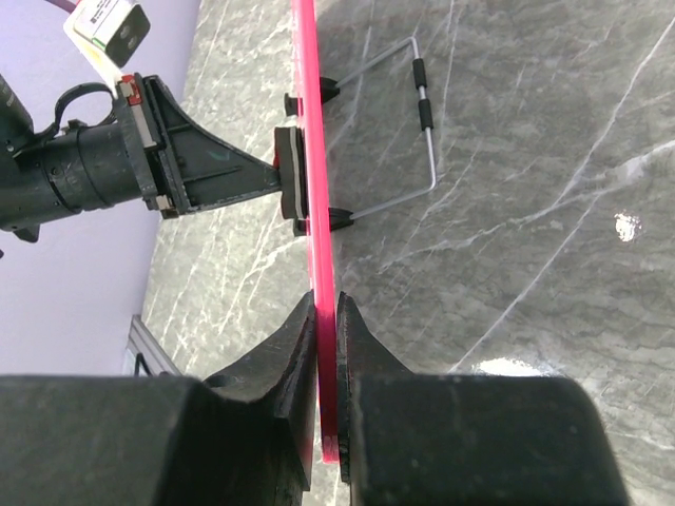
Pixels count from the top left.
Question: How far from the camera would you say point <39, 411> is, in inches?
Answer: approximately 1.2in

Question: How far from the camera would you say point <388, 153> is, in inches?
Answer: approximately 15.6in

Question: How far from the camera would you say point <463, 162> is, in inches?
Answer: approximately 13.3in

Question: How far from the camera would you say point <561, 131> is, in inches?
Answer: approximately 11.2in

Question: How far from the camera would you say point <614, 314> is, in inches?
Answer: approximately 10.1in

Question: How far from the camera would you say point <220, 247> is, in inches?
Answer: approximately 24.3in

